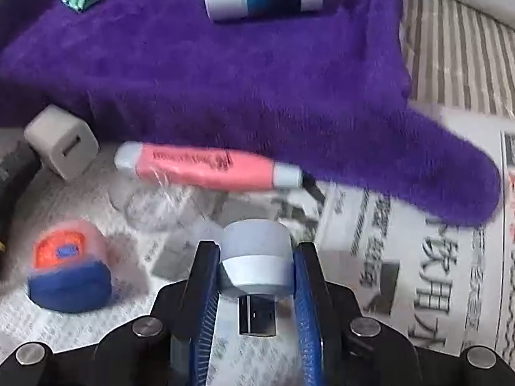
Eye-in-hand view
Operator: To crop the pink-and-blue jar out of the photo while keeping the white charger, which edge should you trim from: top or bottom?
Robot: bottom
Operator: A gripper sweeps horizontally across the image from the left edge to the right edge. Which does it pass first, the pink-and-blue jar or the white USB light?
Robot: the pink-and-blue jar
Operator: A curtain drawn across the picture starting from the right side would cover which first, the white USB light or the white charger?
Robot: the white USB light
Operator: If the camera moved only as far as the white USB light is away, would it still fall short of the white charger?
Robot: yes
